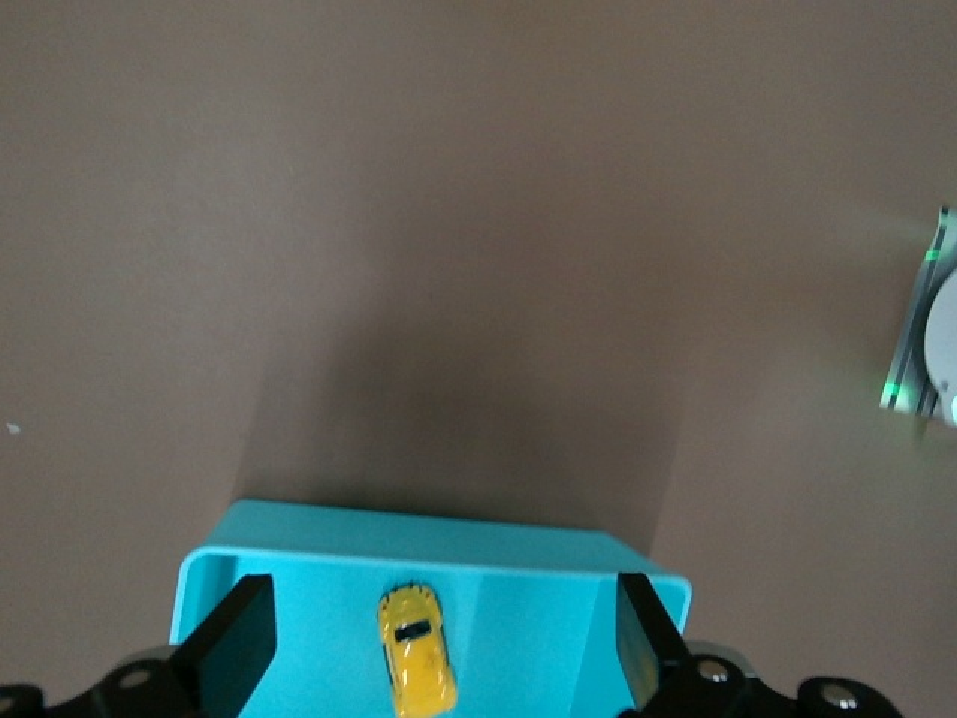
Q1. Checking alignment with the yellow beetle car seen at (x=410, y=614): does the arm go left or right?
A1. left

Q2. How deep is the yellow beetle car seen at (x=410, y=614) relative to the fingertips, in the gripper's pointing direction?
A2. 0.219 m or so.

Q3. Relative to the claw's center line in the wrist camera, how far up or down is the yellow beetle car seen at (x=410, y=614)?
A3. Moving 0.127 m down aligns it.

